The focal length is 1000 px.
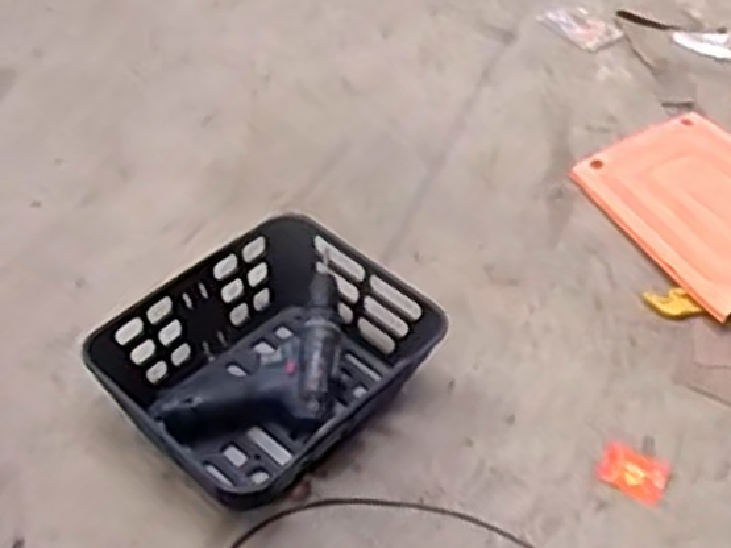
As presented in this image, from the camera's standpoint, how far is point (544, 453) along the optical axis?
1111 millimetres

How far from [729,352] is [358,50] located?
766 millimetres

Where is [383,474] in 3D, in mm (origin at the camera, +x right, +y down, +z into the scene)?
(20, 217, 1082)

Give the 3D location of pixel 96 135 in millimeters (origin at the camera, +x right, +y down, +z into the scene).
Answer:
(-381, -197, 1430)

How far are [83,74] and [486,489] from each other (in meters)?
0.861

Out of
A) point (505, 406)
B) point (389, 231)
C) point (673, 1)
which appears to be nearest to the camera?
point (505, 406)

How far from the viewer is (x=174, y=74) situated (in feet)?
4.990

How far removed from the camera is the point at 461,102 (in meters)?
1.574

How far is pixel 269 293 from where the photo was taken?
1203 millimetres

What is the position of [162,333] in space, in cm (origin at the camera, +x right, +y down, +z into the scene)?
(-22.3, 6.6, 111.0)

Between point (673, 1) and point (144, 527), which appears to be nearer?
point (144, 527)

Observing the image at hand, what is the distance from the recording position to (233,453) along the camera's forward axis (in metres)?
1.090

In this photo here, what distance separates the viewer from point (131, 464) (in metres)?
1.072

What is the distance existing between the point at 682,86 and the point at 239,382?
955 millimetres

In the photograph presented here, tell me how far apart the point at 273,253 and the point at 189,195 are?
0.233 meters

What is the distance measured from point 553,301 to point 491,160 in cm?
29.7

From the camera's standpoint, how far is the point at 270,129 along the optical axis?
146.7 centimetres

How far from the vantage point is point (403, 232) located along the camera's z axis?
1.349 m

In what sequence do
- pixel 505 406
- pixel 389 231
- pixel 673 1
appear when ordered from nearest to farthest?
pixel 505 406 → pixel 389 231 → pixel 673 1

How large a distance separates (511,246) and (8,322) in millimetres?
645

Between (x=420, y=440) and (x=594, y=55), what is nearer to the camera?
(x=420, y=440)

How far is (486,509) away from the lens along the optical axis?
3.521 feet

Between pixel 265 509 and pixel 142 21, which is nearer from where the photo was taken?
pixel 265 509
